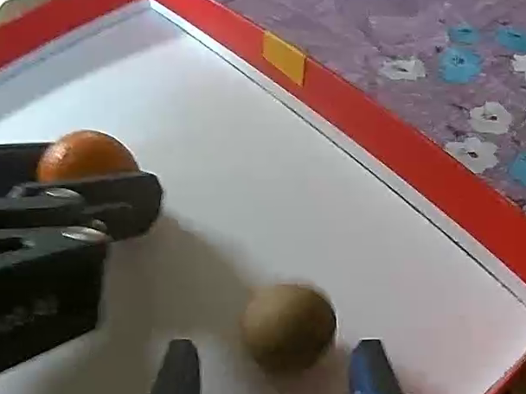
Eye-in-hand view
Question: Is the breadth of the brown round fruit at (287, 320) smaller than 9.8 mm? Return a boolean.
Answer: False

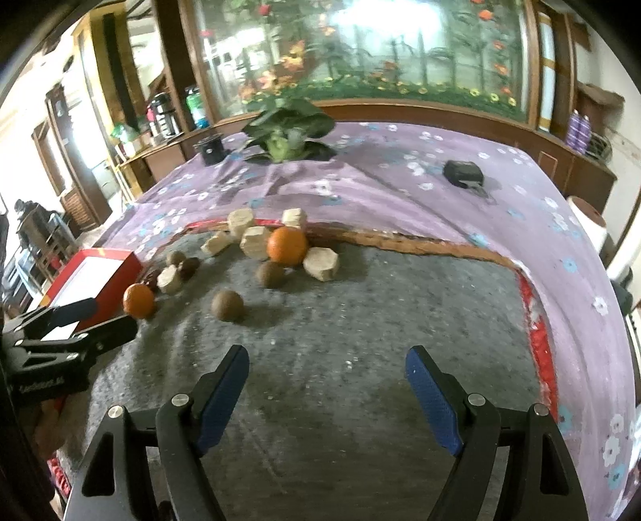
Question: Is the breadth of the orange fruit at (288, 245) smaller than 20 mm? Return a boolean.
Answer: False

